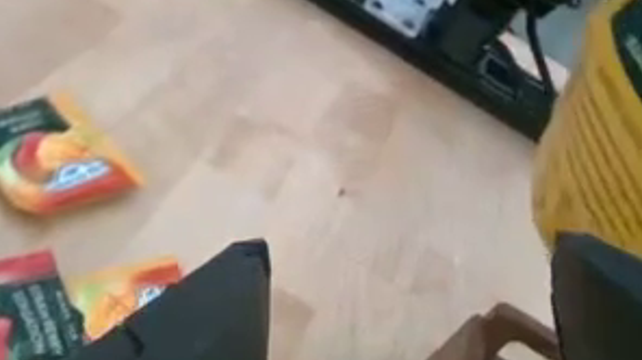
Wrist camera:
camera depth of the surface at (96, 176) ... 34.5cm
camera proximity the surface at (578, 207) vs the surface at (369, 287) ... the surface at (578, 207)
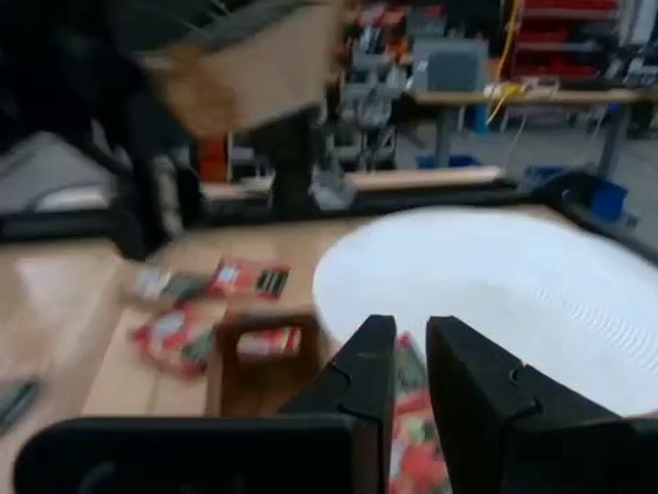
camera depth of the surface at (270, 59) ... 17.7cm
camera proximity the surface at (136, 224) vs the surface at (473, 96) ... the surface at (136, 224)
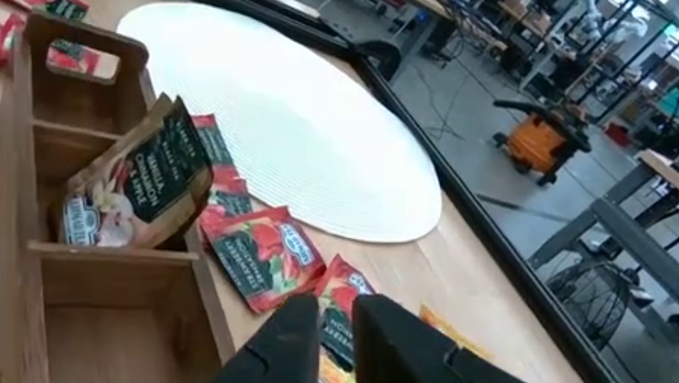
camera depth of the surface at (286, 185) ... 39.2cm
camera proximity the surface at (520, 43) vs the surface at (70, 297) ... the surface at (70, 297)
